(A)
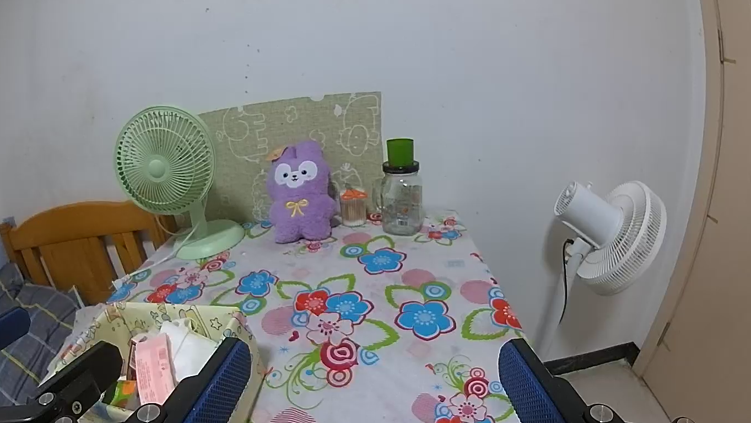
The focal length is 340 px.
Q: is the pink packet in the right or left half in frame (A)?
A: left
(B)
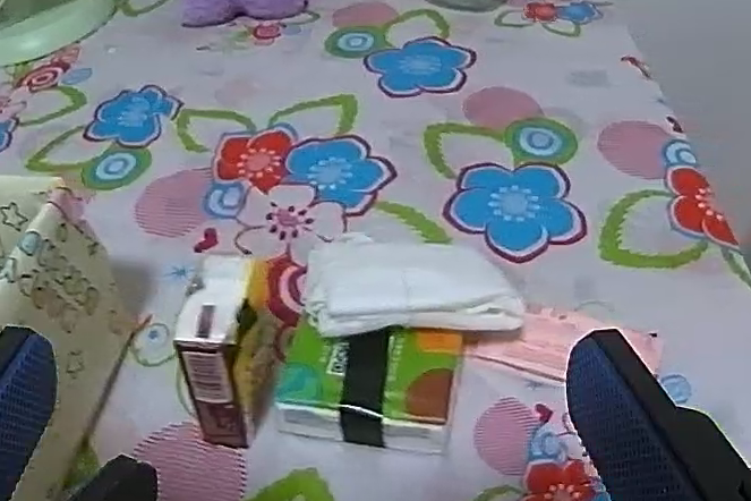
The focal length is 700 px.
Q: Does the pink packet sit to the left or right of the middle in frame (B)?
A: right
